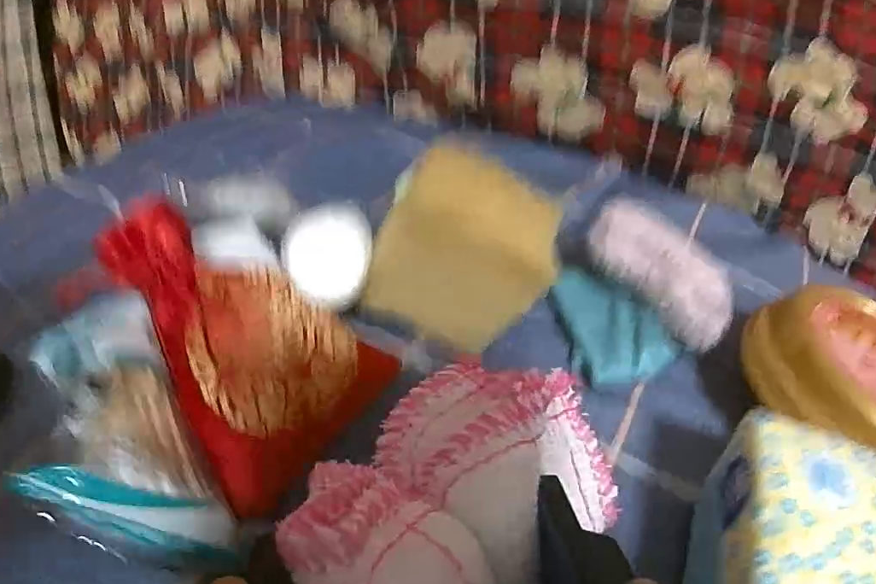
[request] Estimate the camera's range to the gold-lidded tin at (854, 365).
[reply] 0.154 m
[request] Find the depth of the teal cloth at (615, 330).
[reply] 0.210 m
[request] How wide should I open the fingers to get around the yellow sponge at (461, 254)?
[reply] 0.063 m
